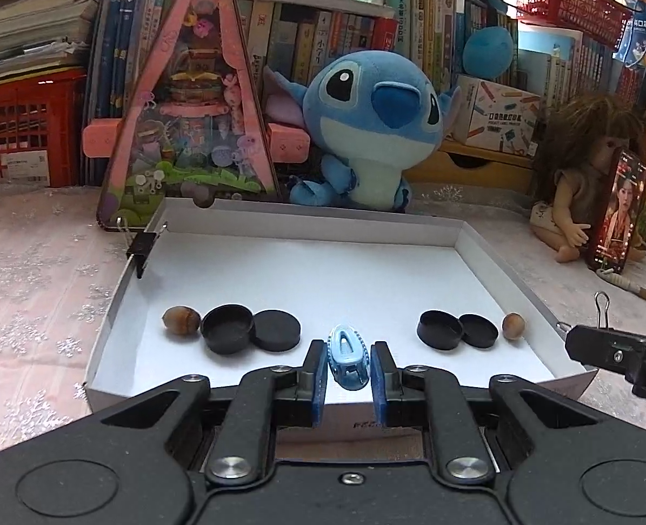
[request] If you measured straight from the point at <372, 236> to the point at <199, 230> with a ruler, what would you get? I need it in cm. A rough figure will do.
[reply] 17 cm
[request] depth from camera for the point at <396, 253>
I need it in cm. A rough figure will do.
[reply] 39 cm
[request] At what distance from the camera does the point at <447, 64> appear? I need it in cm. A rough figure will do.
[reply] 51 cm
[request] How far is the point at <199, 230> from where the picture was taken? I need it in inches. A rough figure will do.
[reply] 14 in
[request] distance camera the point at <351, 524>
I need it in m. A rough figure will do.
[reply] 0.05 m
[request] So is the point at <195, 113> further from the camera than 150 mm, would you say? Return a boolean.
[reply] True
